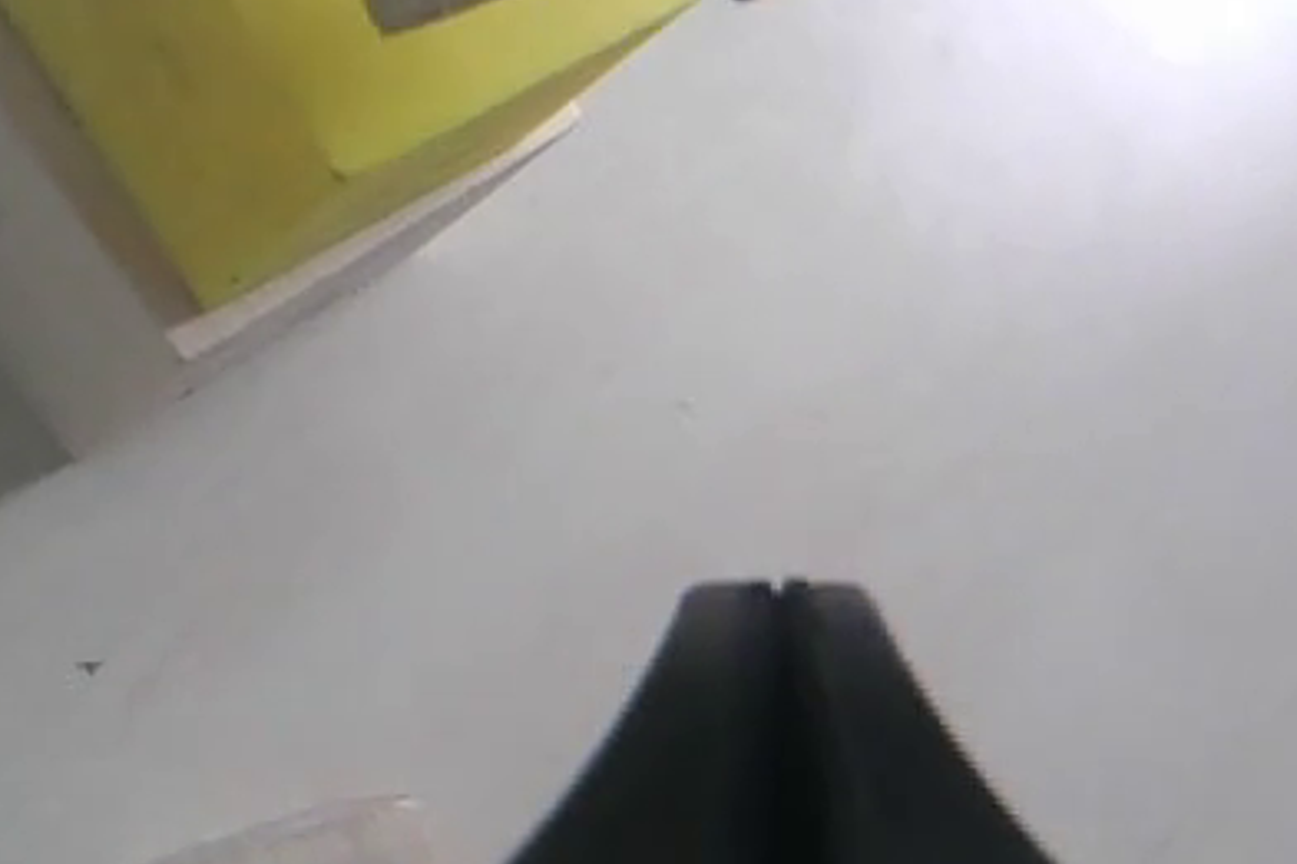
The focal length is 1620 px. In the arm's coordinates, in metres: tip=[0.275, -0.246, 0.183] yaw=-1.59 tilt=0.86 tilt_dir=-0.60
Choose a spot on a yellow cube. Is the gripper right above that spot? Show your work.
Yellow cube: at (223, 14)
Spot straight below the gripper: (142, 767)
Offset right in the picture ~ -0.031 m (measured in the arm's xy plane; from this camera angle, the point appears right of the landing spot)
Offset up in the picture ~ 0.076 m
Picture right, in the arm's axes = (cos(yaw), sin(yaw)) = (cos(-1.59), sin(-1.59)) = (-0.019, -1.000)
Picture up, in the arm's axes = (-sin(yaw), cos(yaw)) = (1.000, -0.019)
Move = offset right * picture right + offset up * picture up = -0.031 * (-0.019, -1.000) + 0.076 * (1.000, -0.019) = (0.077, 0.030) m
Goal = tip + move = (0.275, -0.246) + (0.077, 0.030) = (0.352, -0.216) m
Length of the move = sqrt(0.077**2 + 0.030**2) = 0.083 m
Lined up (within 0.02 m)? 0.083 >= 0.02, so no
